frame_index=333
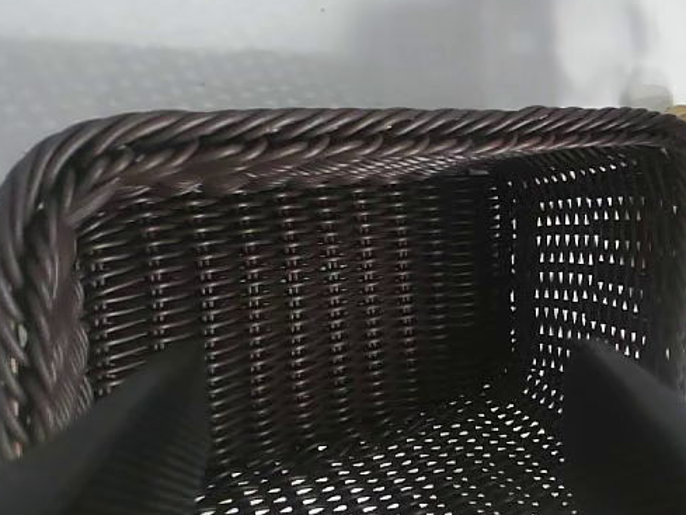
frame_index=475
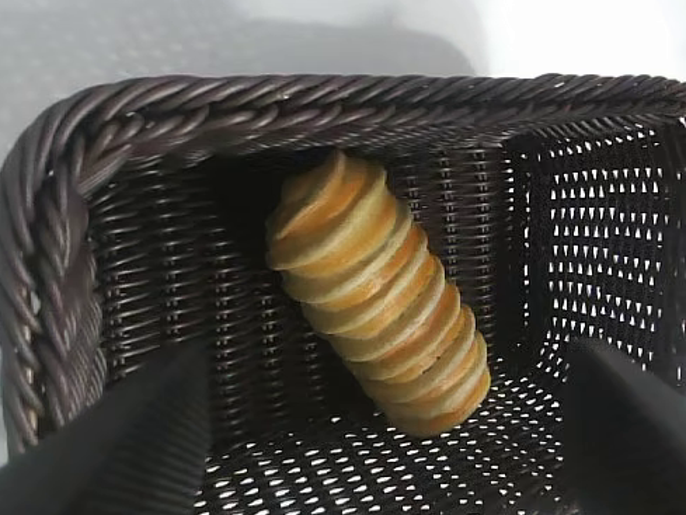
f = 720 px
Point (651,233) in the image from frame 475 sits 305 mm from the camera.
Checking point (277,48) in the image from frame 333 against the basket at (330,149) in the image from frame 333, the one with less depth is the basket at (330,149) in the image from frame 333.
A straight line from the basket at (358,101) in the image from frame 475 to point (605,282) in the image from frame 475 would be 174 mm long.
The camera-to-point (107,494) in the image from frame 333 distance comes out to 75 mm.
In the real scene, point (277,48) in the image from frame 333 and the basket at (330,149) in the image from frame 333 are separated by 102 mm, point to point.
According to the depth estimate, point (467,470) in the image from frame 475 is 300 mm from the camera.
